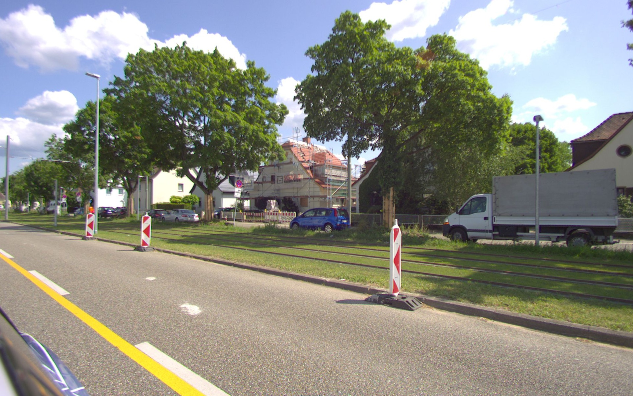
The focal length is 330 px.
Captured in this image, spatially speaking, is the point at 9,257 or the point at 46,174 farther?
the point at 46,174

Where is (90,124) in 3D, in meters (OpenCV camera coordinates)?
(-23.41, -7.46, 34.88)

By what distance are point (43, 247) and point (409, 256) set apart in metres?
13.1

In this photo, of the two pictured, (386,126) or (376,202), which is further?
(376,202)

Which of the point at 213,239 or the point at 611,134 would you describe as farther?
the point at 611,134

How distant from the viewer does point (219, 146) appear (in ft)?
82.2

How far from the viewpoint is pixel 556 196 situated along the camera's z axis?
11946 millimetres

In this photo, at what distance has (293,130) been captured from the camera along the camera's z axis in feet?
129

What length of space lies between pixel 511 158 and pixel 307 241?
546 inches

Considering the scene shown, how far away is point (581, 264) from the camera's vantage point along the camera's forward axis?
8.80m

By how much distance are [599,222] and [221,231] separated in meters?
19.3

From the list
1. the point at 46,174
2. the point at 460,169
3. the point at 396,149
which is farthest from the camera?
the point at 46,174

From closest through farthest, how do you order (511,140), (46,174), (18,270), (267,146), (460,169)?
(18,270)
(511,140)
(460,169)
(267,146)
(46,174)

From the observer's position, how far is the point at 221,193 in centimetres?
4987

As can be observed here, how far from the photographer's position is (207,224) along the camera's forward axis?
2589cm

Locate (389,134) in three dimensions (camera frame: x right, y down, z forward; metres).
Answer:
(3.81, -2.96, 16.12)

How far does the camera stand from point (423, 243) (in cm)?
1338

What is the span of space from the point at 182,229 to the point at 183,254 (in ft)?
48.4

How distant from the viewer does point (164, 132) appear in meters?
25.8

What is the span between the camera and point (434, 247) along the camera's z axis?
1261 centimetres

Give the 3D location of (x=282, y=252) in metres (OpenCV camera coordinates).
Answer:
(-0.97, 1.84, 11.12)

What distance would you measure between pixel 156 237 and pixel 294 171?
2408cm

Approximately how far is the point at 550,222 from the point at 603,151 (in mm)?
14588
